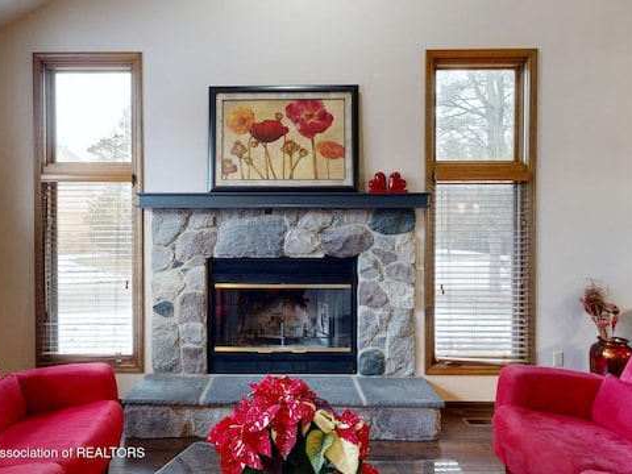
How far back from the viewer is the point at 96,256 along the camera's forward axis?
3.09 m

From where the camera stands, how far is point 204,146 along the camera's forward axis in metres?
3.10

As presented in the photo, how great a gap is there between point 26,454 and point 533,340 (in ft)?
11.1

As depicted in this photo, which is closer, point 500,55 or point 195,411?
point 195,411

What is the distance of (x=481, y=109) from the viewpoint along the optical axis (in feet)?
11.1

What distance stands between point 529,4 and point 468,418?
3.19 meters

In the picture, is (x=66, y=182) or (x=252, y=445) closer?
(x=252, y=445)

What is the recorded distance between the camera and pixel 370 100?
3195mm

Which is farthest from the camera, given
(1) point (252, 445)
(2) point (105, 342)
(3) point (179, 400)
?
(2) point (105, 342)

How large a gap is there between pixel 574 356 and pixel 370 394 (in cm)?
173

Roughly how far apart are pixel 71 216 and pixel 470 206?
3.19 metres

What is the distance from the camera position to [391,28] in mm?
3193

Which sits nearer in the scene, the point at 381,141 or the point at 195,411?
the point at 195,411

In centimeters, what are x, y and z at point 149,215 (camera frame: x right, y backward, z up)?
(-132, -309, 17)

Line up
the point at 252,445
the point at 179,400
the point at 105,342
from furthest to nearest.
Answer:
the point at 105,342 > the point at 179,400 > the point at 252,445

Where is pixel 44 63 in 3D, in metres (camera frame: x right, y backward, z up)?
(-2.15, -3.01, 1.37)

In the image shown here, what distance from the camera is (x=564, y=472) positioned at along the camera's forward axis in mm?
1797

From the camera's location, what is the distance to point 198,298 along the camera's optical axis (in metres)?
3.03

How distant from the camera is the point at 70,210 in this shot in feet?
10.0

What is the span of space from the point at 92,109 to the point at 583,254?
13.3 ft

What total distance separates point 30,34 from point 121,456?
316cm

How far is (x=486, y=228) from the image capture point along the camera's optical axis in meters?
3.38

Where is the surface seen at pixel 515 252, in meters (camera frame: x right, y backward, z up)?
(1.57, -3.38, -0.12)
